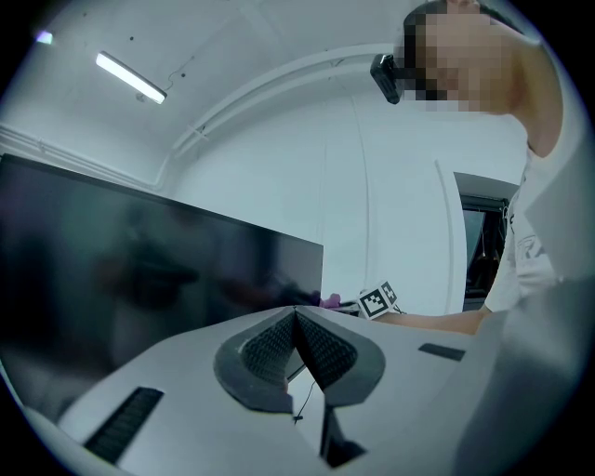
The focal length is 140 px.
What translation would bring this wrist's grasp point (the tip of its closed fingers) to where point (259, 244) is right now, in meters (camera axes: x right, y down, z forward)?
(-0.066, -0.041, 0.112)

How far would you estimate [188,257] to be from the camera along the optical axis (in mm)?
134

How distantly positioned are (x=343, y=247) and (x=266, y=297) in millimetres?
753

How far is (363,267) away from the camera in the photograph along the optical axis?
2.662ft

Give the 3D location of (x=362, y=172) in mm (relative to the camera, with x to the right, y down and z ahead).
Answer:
(480, -472, 911)

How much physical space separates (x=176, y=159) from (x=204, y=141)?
0.836 m

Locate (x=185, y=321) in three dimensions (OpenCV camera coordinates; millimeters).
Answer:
(-127, 97, 122)

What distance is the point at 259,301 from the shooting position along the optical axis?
21.6cm

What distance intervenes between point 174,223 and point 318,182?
105.6 cm

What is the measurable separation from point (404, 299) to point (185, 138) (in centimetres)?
343.7

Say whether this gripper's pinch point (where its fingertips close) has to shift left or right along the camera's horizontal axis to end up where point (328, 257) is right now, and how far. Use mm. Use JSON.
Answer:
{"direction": "right", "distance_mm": 211}

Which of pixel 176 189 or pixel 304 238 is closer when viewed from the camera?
pixel 304 238

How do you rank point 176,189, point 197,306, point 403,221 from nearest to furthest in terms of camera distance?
point 197,306 < point 403,221 < point 176,189

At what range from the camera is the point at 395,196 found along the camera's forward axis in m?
0.789

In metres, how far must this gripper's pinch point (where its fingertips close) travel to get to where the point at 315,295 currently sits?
0.291

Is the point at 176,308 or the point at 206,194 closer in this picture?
the point at 176,308

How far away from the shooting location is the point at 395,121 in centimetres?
84.2

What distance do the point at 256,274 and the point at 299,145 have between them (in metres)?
1.359

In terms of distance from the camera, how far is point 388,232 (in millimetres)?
781

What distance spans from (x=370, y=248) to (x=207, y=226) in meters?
0.876

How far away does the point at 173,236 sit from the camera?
0.122 metres

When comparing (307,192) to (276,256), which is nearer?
(276,256)

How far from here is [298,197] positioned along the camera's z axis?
1098 millimetres

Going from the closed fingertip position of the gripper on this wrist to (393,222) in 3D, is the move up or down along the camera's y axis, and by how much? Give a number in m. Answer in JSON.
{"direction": "up", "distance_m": 0.146}

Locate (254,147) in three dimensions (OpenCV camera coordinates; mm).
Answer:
(-502, -1088, 1489)

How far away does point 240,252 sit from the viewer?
7.55 inches

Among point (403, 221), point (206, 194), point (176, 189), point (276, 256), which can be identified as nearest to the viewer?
point (276, 256)
